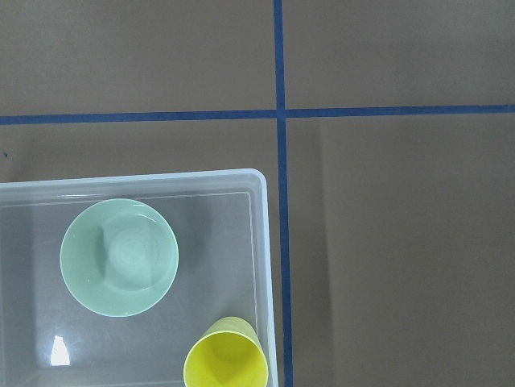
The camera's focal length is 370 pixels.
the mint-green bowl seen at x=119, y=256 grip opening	12.0 cm
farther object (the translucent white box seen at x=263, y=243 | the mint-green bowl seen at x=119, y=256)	the mint-green bowl
